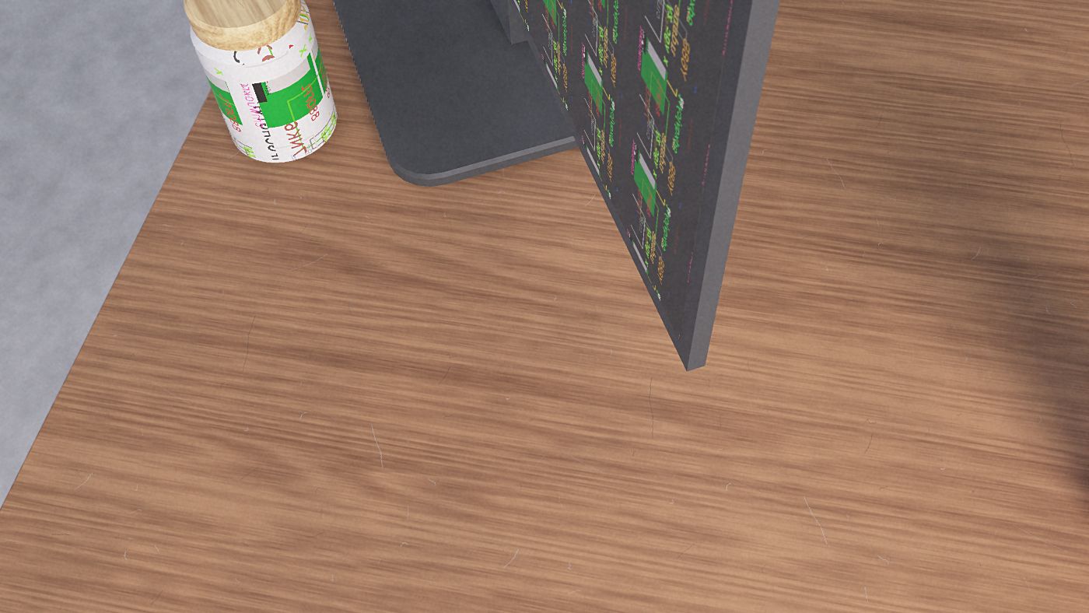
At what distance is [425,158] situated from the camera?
22.51 inches

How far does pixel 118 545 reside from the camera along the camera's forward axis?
46.7 centimetres

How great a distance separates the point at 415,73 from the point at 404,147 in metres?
0.057

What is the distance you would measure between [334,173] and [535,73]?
12.9cm

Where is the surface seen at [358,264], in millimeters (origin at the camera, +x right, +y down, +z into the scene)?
(-97, -22, 546)

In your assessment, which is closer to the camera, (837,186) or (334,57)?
(837,186)

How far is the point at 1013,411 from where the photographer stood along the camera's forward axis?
0.490 m

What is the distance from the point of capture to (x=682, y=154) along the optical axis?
0.346m

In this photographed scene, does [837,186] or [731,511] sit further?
[837,186]

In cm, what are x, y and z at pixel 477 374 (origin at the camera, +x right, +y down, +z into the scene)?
(-3.2, 3.3, 50.9)

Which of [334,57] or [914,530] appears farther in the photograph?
[334,57]

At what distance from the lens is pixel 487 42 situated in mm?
619

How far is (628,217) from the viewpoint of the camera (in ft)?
1.433

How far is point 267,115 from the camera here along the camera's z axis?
1.795 feet

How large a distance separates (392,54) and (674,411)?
0.277m

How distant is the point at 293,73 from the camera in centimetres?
53.4

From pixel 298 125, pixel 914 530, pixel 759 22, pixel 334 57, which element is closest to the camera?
pixel 759 22

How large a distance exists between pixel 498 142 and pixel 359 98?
9.5 centimetres

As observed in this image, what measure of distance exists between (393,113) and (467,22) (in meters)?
0.083

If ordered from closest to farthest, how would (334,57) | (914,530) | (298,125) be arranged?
(914,530)
(298,125)
(334,57)

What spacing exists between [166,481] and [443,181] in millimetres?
210

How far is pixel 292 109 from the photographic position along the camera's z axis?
550 millimetres

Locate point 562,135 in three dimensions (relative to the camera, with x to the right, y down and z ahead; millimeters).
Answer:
(10, -94, 578)
